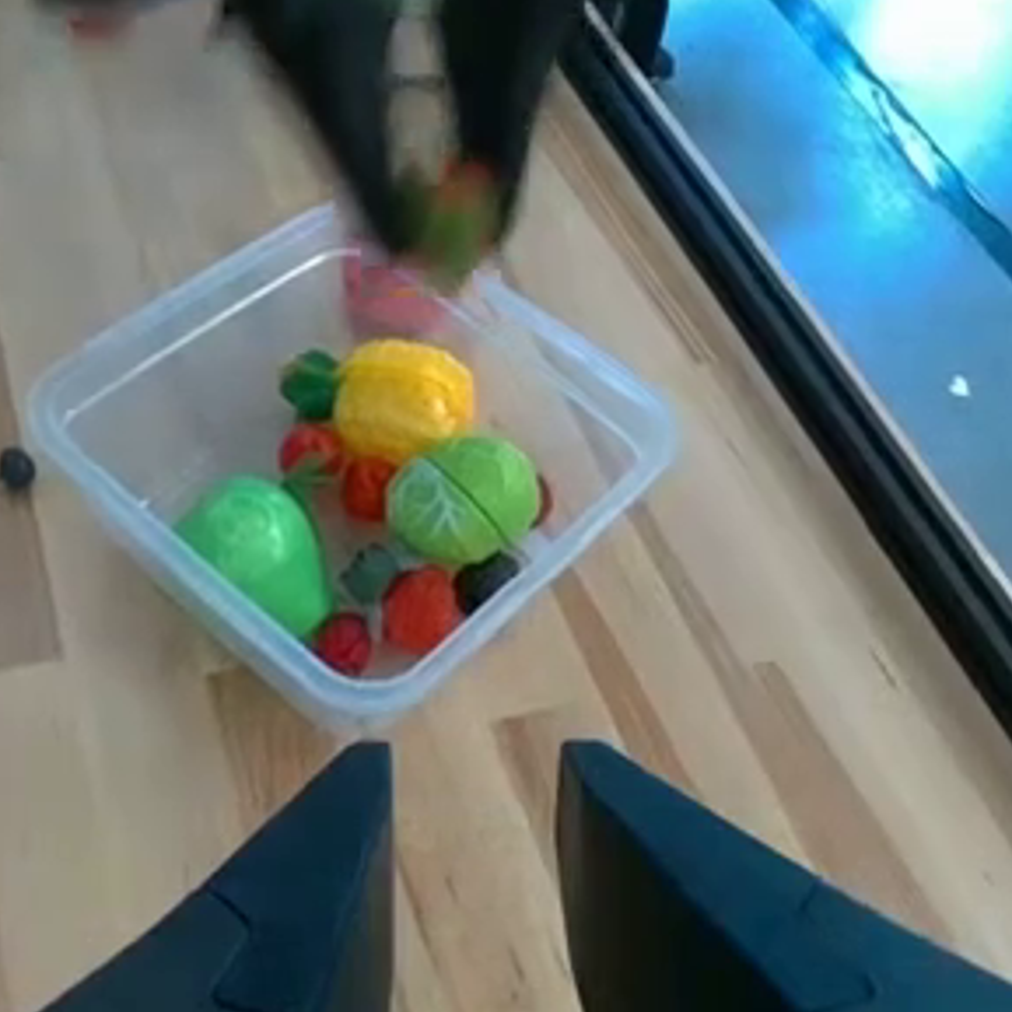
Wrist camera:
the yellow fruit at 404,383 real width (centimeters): 5
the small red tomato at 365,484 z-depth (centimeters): 42
